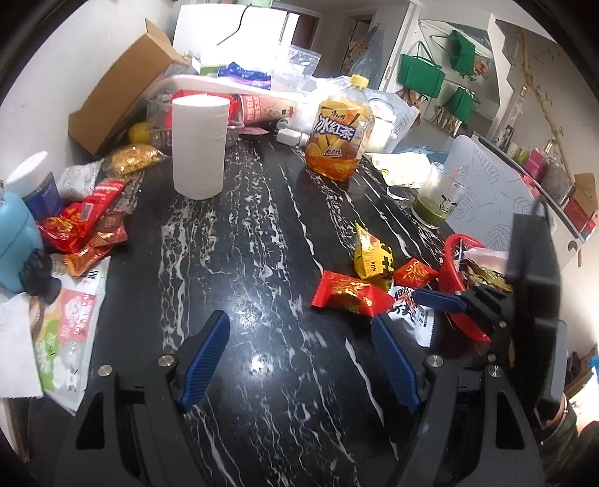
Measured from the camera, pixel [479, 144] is 115.5cm away.
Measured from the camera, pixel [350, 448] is 12.8cm away.
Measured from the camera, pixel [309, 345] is 18.6cm away.
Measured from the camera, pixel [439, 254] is 33.4cm away.
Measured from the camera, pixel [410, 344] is 8.3cm away.
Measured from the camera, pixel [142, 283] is 18.0cm away.
